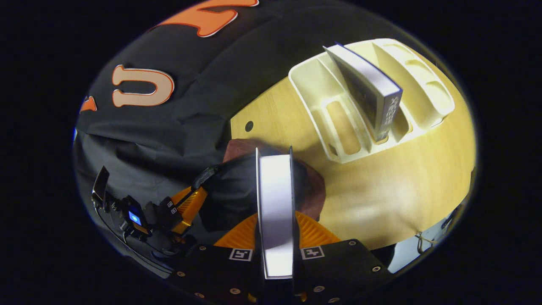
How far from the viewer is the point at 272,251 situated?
0.319ft

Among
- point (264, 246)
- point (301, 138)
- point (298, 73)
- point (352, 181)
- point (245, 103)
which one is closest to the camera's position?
point (264, 246)

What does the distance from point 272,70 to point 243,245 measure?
548 millimetres

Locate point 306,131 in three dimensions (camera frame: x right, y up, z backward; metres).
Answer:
(0.114, 0.092, -0.432)

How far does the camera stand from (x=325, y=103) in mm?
373

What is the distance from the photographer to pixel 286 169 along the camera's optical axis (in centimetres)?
11.9

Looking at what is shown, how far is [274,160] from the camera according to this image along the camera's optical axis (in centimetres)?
12.2

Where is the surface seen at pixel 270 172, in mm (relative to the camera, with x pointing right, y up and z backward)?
(-1, -16, -119)

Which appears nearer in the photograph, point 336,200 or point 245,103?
point 336,200

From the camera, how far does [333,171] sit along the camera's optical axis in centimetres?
36.5

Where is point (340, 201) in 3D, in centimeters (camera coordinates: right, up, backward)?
(20.0, -14.9, -33.9)

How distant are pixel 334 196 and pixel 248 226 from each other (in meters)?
0.33

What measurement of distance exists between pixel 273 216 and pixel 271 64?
499mm

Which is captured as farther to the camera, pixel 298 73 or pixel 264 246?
pixel 298 73

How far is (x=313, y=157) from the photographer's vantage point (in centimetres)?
40.6

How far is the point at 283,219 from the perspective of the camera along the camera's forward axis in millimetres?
107

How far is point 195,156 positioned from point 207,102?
1.059 ft

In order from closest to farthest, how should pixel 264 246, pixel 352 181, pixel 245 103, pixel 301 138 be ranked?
pixel 264 246, pixel 352 181, pixel 301 138, pixel 245 103

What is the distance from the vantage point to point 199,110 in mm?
515

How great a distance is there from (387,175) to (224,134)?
0.71 m

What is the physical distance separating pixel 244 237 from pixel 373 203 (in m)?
0.36

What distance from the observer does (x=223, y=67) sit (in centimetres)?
32.4

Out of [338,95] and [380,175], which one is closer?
[380,175]
